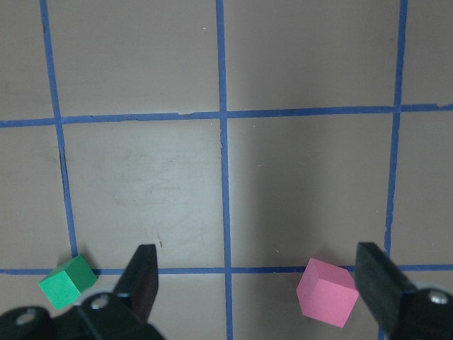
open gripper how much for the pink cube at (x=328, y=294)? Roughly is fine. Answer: 82 mm
